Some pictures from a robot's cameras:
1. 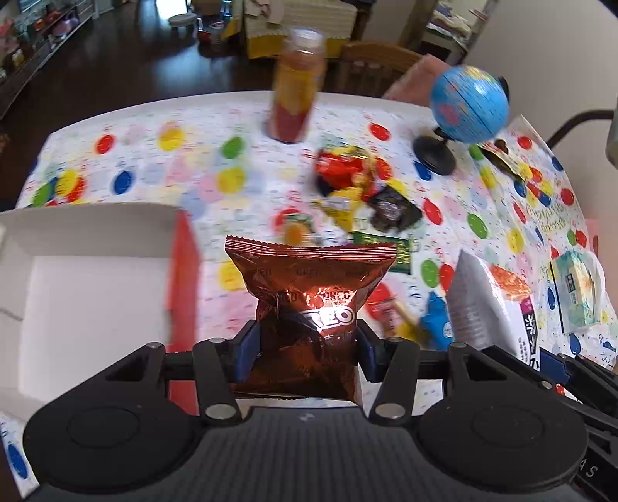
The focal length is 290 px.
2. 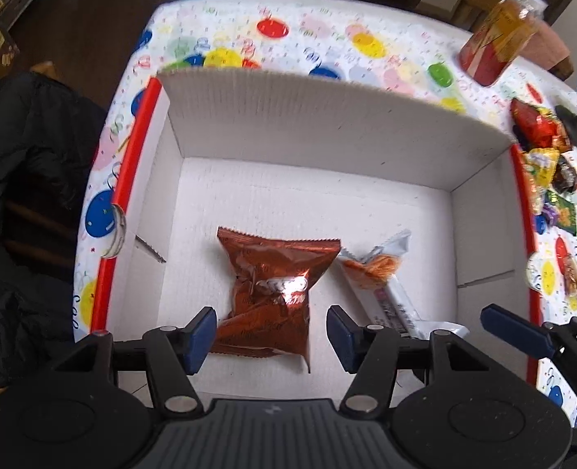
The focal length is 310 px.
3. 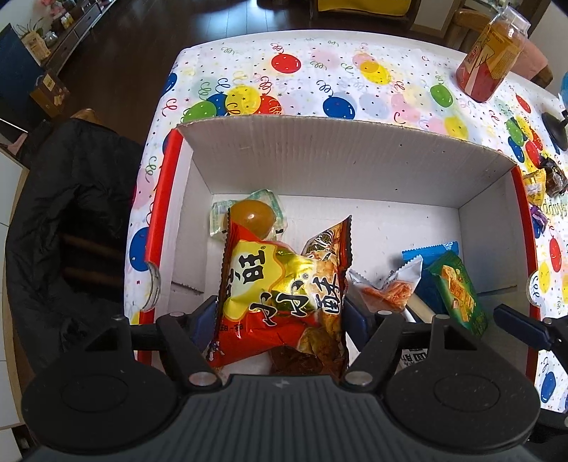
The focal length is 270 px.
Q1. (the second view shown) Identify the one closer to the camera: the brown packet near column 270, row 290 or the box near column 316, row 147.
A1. brown packet

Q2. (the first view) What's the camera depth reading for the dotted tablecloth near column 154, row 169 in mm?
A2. 377

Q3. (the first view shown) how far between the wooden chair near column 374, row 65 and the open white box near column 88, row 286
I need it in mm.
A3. 959

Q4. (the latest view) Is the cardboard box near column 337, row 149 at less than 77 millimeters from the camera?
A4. no

